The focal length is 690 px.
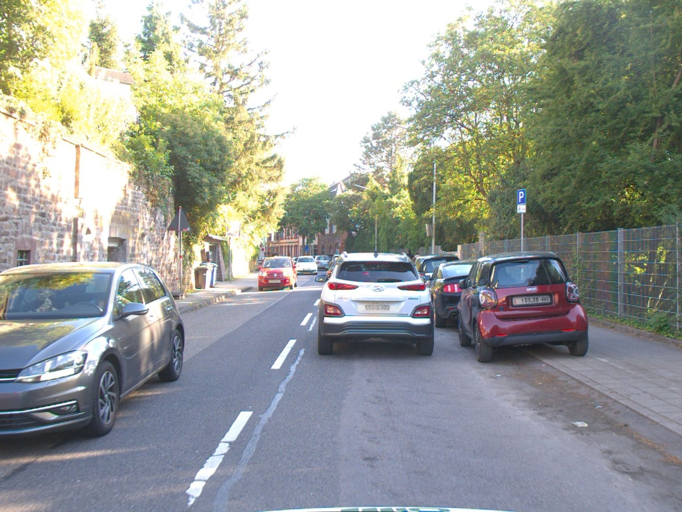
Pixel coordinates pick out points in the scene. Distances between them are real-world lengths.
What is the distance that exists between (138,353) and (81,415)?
1.39 metres

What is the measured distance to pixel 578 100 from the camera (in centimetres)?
1498

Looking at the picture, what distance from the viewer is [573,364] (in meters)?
9.40

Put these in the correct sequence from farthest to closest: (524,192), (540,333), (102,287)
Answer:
(524,192)
(540,333)
(102,287)

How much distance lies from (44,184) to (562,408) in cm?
1090

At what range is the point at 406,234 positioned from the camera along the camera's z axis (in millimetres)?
57800

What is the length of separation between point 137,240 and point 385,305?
39.9ft

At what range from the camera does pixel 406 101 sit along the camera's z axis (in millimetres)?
29069

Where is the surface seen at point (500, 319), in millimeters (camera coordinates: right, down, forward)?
(2338, 886, 10038)

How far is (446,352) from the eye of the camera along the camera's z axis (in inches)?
436

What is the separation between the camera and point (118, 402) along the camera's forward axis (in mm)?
6206

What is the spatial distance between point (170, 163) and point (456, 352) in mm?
17059

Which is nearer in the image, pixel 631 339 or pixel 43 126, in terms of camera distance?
pixel 631 339

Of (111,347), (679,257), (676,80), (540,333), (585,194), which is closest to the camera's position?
(111,347)

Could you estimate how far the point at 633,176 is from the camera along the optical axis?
14.8 m

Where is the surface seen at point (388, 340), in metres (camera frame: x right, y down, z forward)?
(0.75, 1.26, 10.72)

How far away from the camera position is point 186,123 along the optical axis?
25.1m

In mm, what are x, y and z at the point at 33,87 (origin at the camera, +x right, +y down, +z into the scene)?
(-5760, -3007, 13028)

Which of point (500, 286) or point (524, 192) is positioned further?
point (524, 192)

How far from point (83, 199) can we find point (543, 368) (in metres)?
11.0

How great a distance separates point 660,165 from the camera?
14249 millimetres

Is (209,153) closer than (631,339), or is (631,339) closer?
(631,339)

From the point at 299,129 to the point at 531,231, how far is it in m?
33.1
